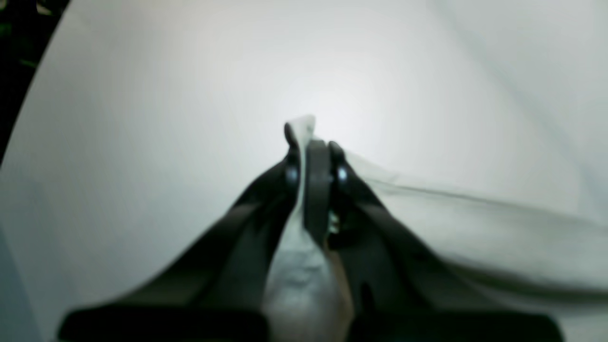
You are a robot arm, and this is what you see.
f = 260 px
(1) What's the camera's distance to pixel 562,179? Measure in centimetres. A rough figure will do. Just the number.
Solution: 21
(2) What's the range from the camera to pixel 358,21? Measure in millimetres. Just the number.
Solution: 227
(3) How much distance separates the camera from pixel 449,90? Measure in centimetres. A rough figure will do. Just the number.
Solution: 22
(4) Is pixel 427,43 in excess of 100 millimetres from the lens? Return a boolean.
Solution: true
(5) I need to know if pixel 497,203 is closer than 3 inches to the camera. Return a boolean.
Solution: false
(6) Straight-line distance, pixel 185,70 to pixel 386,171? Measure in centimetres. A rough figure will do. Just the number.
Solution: 19
